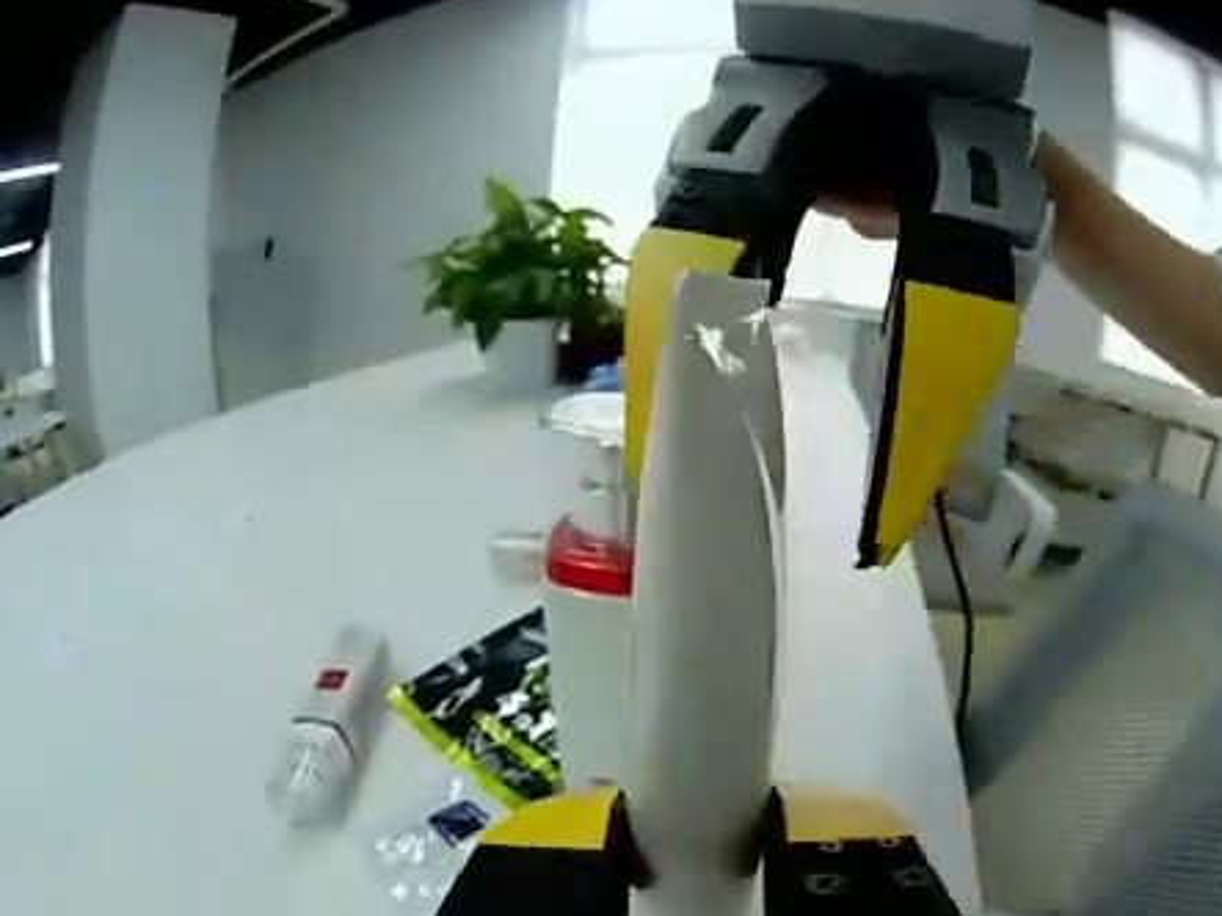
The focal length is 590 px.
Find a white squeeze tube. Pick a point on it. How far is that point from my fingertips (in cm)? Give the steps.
Where the fingertips would meet: pixel (661, 764), depth ≈ 12.4 cm
White squeeze tube: pixel (713, 467), depth ≈ 7.6 cm
Forward = object depth − fingertip depth = 7.6 − 12.4 = -4.8 cm
Right of the fingertips ≈ 0.8 cm
Down from the fingertips ≈ -6.0 cm
Distance = √(forward² + right² + down²) = √((-4.8)² + 0.8² + (-6.0)²) = 7.7 cm
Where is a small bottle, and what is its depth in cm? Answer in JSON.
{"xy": [326, 729], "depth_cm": 21.5}
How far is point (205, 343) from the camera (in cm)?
202.3
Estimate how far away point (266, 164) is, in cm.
198.5
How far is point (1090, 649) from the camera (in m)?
0.223
